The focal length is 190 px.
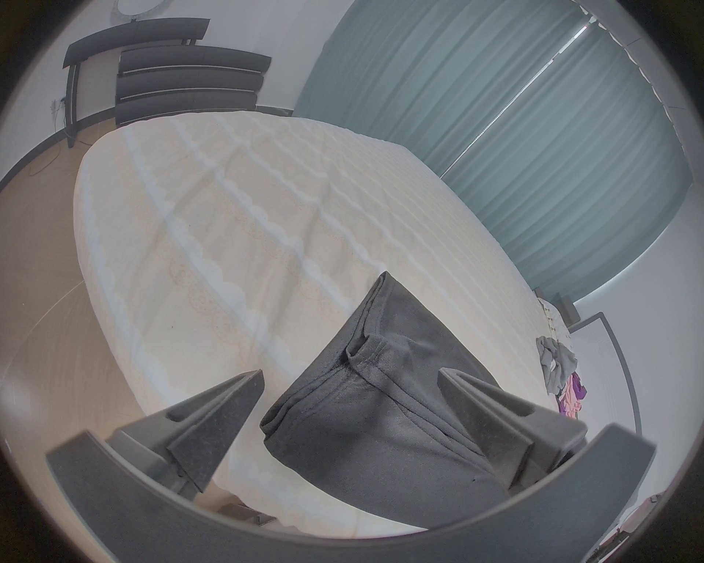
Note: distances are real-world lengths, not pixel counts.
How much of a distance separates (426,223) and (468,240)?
267 millimetres

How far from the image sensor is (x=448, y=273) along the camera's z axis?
34.8 centimetres

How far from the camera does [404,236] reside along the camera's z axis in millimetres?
324

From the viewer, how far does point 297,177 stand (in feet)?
0.848

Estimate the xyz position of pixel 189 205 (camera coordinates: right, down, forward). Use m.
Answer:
(-0.158, -0.074, 0.143)

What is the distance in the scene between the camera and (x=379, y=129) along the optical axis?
1371 millimetres

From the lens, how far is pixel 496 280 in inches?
21.21

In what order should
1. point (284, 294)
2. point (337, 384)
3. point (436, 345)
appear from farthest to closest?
point (436, 345)
point (284, 294)
point (337, 384)

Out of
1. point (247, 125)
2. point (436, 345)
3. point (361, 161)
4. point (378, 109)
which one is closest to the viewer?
point (436, 345)

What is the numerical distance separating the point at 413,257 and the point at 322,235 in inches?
6.37

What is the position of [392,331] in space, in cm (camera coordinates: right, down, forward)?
(4.1, 4.9, 18.3)

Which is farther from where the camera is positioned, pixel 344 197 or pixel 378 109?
pixel 378 109

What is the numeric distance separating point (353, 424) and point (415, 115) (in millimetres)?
1850

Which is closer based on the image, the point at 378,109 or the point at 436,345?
the point at 436,345

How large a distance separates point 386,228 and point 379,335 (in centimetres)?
19.6

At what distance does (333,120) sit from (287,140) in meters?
1.801

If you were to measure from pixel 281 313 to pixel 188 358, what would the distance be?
76mm

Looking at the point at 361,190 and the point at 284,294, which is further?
the point at 361,190

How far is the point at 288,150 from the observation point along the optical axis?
0.962 feet

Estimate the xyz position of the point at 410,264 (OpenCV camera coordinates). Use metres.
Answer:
(0.090, -0.027, 0.286)

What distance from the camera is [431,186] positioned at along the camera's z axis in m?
0.754

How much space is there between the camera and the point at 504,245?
130.9cm

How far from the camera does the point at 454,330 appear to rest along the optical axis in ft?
0.860
